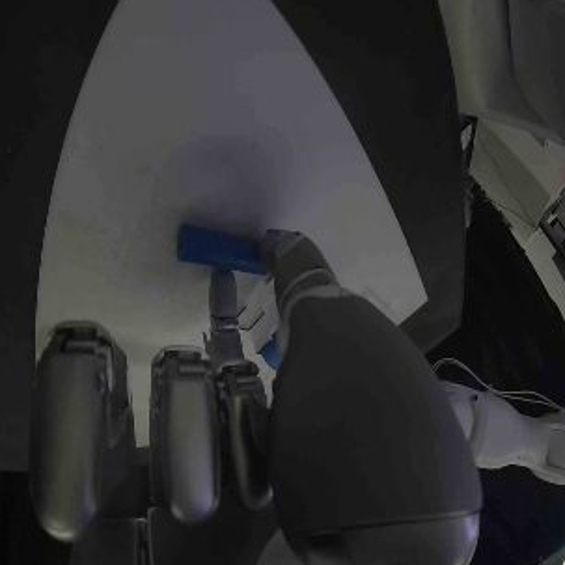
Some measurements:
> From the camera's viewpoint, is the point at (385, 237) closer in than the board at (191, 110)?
No.
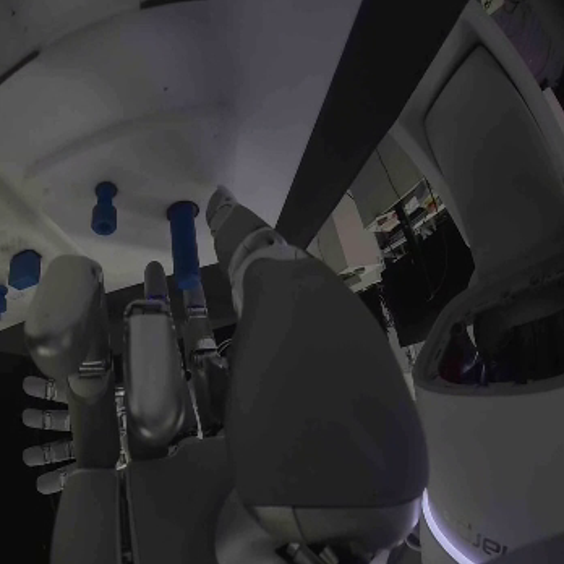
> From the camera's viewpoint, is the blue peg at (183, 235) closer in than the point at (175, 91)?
No.
